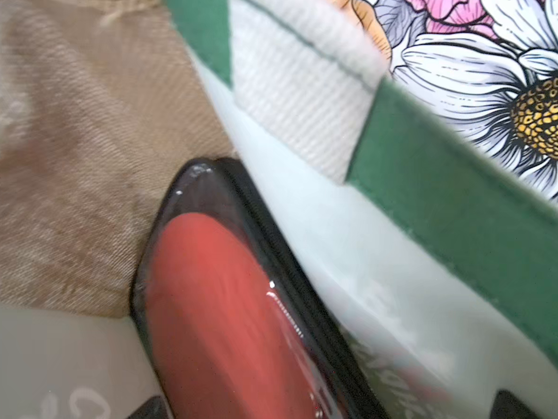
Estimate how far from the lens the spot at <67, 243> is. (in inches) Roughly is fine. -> 8 in
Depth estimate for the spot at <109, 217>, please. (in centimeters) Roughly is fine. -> 20 cm
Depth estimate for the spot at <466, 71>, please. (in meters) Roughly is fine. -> 0.30 m
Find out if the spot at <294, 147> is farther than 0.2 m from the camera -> No
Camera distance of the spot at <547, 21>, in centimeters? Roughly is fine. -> 23 cm
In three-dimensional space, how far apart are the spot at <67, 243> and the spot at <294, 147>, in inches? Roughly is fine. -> 6 in
